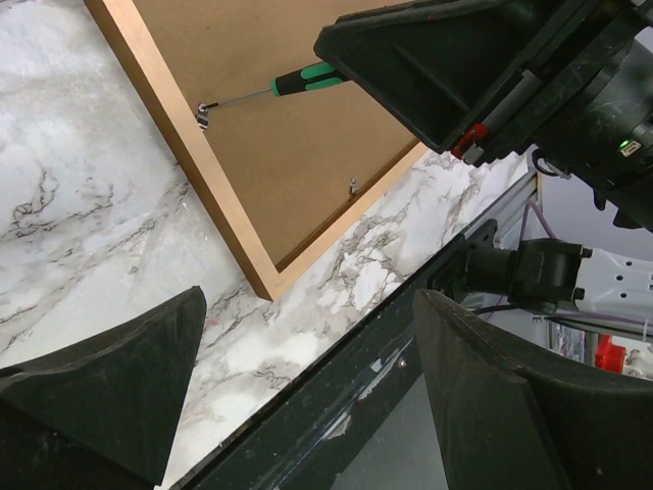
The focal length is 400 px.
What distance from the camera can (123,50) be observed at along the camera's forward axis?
210mm

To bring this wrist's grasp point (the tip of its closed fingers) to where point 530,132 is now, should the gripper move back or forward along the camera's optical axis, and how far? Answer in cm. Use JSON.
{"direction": "forward", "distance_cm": 2.2}

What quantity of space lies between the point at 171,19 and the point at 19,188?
12.3 centimetres

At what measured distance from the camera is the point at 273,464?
0.341 m

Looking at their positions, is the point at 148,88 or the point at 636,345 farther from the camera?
the point at 636,345

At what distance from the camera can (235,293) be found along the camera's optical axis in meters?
0.292

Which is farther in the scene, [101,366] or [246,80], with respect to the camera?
[246,80]

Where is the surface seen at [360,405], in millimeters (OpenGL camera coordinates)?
(33, -163, -418)

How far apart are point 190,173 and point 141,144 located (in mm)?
32

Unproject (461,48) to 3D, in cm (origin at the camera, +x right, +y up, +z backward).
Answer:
(5.7, 8.7, -17.2)

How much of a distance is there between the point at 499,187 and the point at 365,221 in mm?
335

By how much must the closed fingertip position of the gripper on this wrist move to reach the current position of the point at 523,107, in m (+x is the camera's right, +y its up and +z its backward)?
(0.089, 0.079, -0.018)

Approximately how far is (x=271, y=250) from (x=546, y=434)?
0.822ft

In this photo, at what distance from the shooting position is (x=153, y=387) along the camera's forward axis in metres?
0.103

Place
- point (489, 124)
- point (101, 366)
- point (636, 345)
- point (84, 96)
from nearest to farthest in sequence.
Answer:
point (101, 366), point (489, 124), point (84, 96), point (636, 345)

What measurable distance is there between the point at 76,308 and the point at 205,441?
13.7 cm

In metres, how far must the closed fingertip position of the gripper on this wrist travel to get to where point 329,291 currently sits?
0.217

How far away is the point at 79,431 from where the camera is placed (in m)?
0.071

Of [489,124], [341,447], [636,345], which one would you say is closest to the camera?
[489,124]

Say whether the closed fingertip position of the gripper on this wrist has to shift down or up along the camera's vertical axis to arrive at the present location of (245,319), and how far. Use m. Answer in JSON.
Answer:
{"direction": "down", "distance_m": 0.033}

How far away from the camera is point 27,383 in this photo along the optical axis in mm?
65

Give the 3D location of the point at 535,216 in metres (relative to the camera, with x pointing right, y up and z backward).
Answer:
(0.393, 0.063, -0.758)

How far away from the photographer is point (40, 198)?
0.659 feet

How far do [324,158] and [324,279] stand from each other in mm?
106

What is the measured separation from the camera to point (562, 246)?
1.486ft

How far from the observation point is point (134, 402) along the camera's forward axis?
0.303ft

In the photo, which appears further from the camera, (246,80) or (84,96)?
(246,80)
